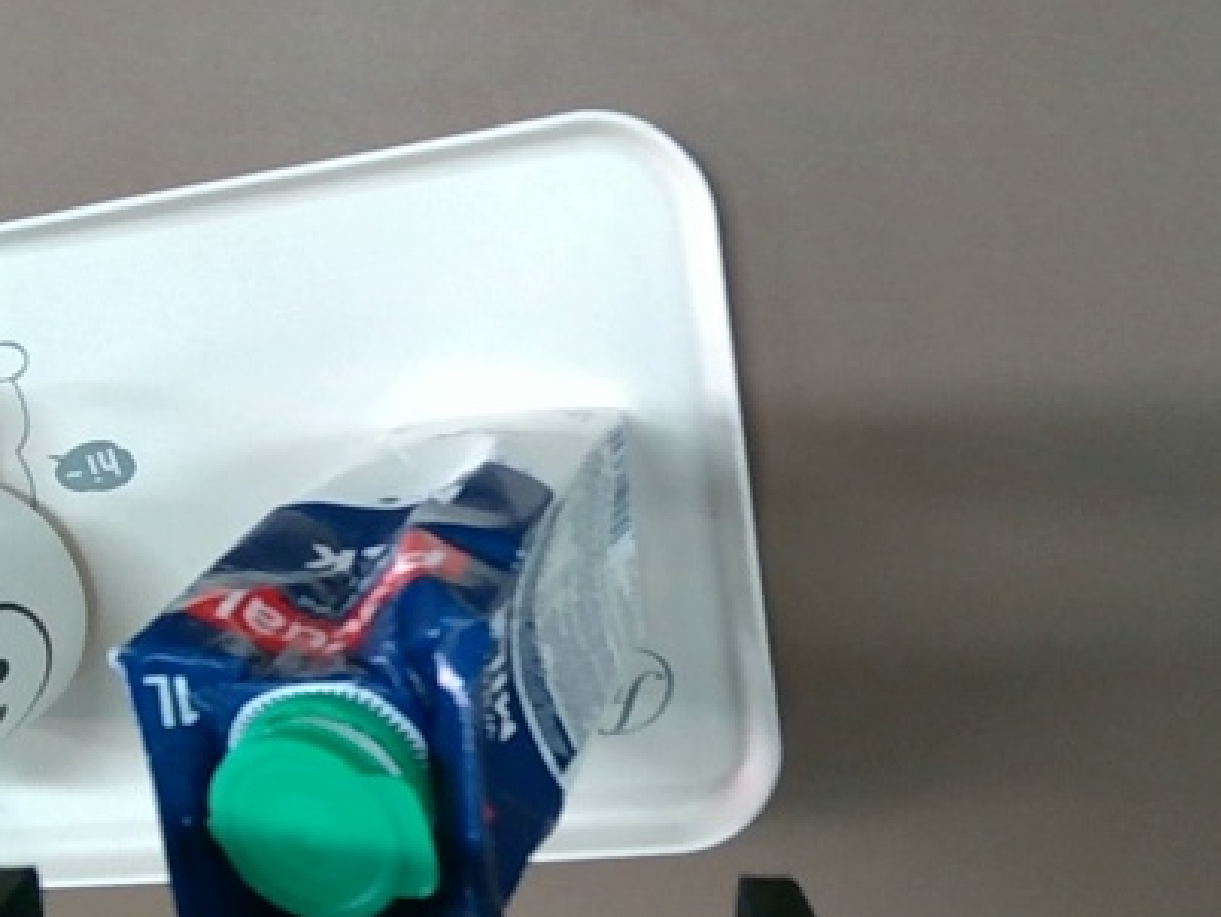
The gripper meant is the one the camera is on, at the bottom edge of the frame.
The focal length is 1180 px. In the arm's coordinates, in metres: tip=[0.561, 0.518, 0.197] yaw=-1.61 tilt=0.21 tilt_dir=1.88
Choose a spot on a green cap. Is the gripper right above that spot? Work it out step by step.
Green cap: at (320, 794)
Going straight down, the gripper lands at: (401, 904)
Error right in the picture ≈ -0.011 m
Error up in the picture ≈ 0.016 m
Picture right, in the arm's axes = (cos(yaw), sin(yaw)) = (cos(-1.61), sin(-1.61)) = (-0.039, -0.999)
Picture up, in the arm's axes = (-sin(yaw), cos(yaw)) = (0.999, -0.039)
Move = error right * picture right + error up * picture up = -0.011 * (-0.039, -0.999) + 0.016 * (0.999, -0.039) = (0.016, 0.010) m
Target = tip + move = (0.561, 0.518) + (0.016, 0.010) = (0.577, 0.528) m
Distance to move = sqrt(0.016^2 + 0.010^2) = 0.019 m
Lined up (within 0.02 m)? 0.019 < 0.02, so yes
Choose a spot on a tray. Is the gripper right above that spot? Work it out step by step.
Tray: at (156, 365)
Going straight down, the gripper lands at: (401, 904)
Error right in the picture ≈ -0.125 m
Error up in the picture ≈ 0.056 m
Picture right, in the arm's axes = (cos(yaw), sin(yaw)) = (cos(-1.61), sin(-1.61)) = (-0.039, -0.999)
Picture up, in the arm's axes = (-sin(yaw), cos(yaw)) = (0.999, -0.039)
Move = error right * picture right + error up * picture up = -0.125 * (-0.039, -0.999) + 0.056 * (0.999, -0.039) = (0.061, 0.123) m
Target = tip + move = (0.561, 0.518) + (0.061, 0.123) = (0.622, 0.641) m
Distance to move = sqrt(0.061^2 + 0.123^2) = 0.137 m
Lined up (within 0.02 m)? 0.137 >= 0.02, so no
